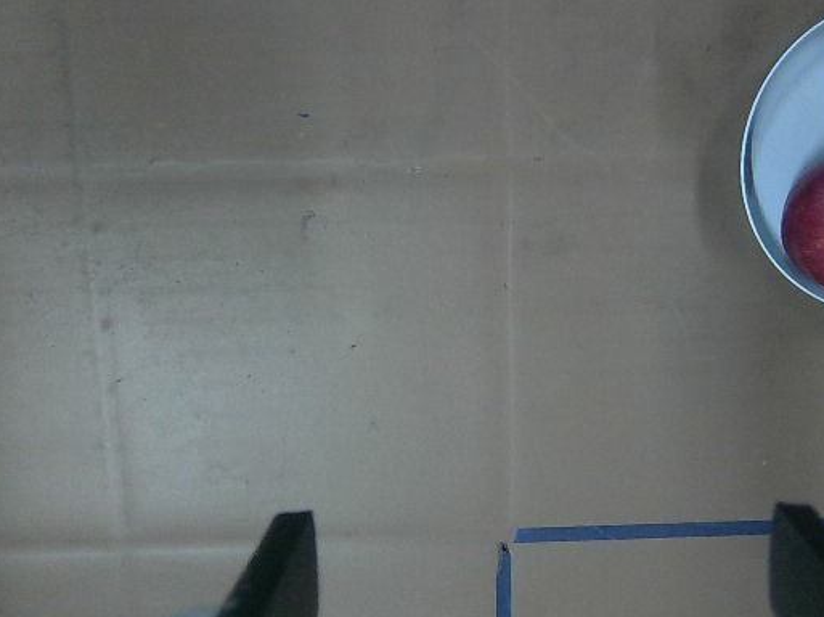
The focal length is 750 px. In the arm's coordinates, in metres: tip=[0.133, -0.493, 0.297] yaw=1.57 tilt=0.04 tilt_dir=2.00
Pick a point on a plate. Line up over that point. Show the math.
Plate: at (778, 145)
Going straight down, the gripper lands at: (491, 311)
Offset right in the picture ≈ 0.172 m
Offset up in the picture ≈ 0.097 m
Picture right, in the arm's axes = (cos(yaw), sin(yaw)) = (cos(1.57), sin(1.57)) = (0.001, 1.000)
Picture up, in the arm's axes = (-sin(yaw), cos(yaw)) = (-1.000, 0.001)
Move = offset right × picture right + offset up × picture up = 0.172 × (0.001, 1.000) + 0.097 × (-1.000, 0.001) = (-0.097, 0.172) m
Goal = tip + move = (0.133, -0.493) + (-0.097, 0.172) = (0.036, -0.321) m
Distance to move = √((-0.097)² + 0.172²) = 0.197 m
Lined up before the move (within 0.02 m)? 0.197 ≥ 0.02, so no
